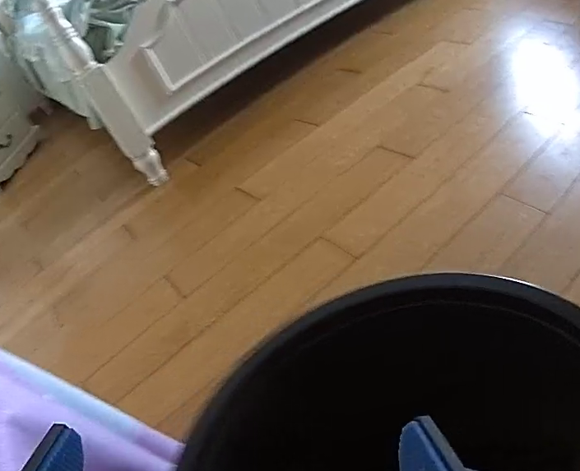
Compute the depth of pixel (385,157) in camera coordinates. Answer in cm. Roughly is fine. Approx. 120cm.
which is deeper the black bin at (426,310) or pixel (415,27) Pixel (415,27).
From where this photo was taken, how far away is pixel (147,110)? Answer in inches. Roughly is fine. Approx. 60in.
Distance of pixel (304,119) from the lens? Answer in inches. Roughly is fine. Approx. 59in.
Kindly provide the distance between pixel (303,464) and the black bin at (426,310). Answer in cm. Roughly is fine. Approx. 15cm.
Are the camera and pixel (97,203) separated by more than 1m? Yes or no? Yes.
